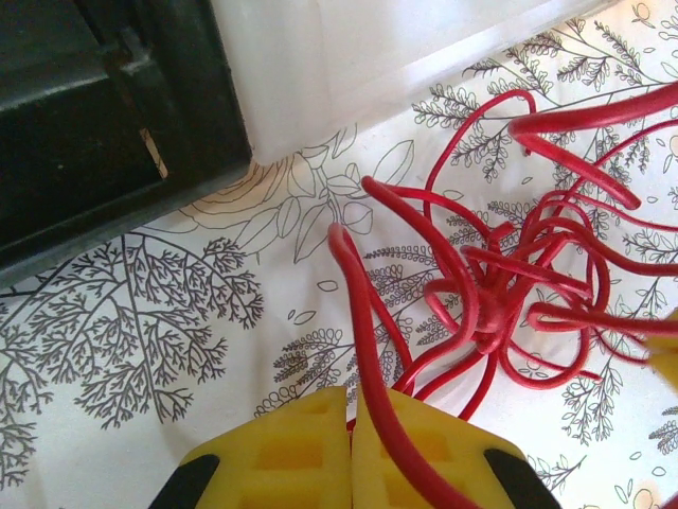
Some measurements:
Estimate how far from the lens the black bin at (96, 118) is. About 0.058 m.
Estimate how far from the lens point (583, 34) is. About 0.149 m.
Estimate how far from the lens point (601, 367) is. About 0.136 m.
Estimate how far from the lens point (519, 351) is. About 0.126 m.
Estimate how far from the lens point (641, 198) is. About 0.151 m.
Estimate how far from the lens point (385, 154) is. About 0.118 m.
